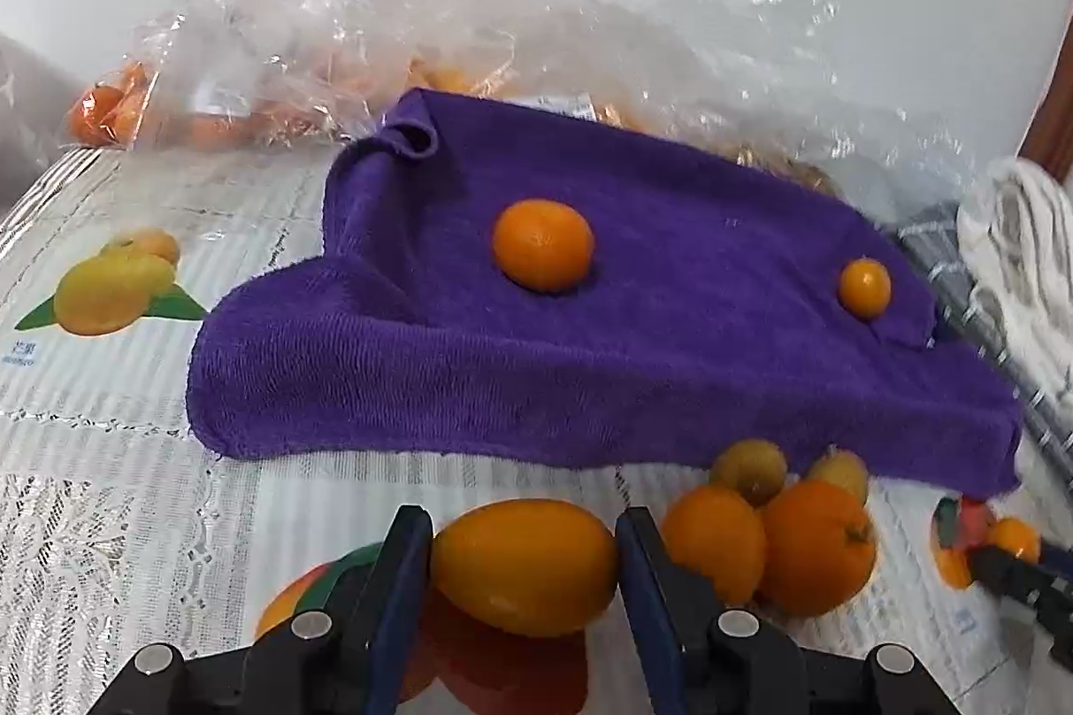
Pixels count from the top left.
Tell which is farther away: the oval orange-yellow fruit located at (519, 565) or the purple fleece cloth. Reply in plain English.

The purple fleece cloth, I'd say.

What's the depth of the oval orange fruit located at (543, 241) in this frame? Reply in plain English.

Estimated at 8 inches.

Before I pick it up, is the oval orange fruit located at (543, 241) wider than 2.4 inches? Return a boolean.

False

